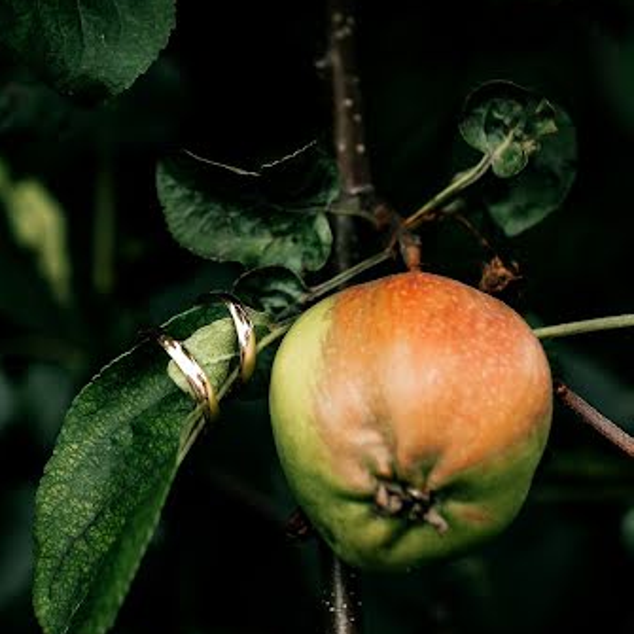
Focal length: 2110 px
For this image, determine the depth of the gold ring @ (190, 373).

Depth: 43.9 centimetres.

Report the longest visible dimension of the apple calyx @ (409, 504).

It measures roughly 1.5 centimetres.

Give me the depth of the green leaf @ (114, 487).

44.3 centimetres, roughly.

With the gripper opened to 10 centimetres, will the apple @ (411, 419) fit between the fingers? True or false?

true

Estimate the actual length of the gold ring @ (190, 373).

I'd say 2.1 centimetres.

